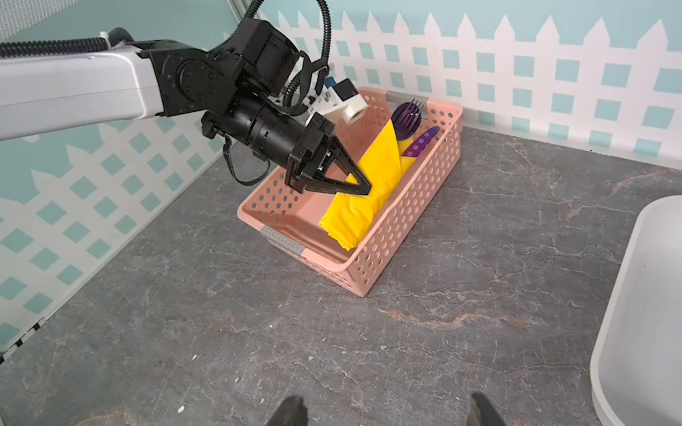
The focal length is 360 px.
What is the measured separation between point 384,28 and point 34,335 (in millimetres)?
737

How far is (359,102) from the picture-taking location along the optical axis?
1.576 feet

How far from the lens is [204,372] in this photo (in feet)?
1.576

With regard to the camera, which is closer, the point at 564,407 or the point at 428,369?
the point at 564,407

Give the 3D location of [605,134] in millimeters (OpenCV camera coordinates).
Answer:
(394, -109, 489)

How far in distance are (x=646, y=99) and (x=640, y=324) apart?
0.925ft

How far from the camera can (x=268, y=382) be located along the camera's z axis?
0.439 metres

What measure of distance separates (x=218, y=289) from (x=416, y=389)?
0.326 metres

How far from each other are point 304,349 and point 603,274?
1.181ft

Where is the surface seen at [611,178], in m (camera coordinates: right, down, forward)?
(0.362, -0.043, 0.439)

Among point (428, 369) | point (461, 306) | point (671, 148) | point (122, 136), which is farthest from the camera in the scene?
point (122, 136)

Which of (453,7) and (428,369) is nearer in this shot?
(428,369)

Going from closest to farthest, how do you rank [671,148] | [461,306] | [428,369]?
[428,369], [461,306], [671,148]

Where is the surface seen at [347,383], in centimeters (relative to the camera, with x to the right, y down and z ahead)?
(1.0, 17.9, 40.5)

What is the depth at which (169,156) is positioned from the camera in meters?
0.806

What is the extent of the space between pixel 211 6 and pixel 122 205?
417 mm

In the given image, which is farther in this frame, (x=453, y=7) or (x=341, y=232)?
(x=453, y=7)

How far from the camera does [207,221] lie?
2.197ft

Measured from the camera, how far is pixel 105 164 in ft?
2.381

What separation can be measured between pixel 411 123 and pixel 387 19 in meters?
0.200

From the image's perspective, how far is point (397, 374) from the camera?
390mm

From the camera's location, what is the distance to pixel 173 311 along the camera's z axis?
563 mm

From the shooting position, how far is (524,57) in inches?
19.56
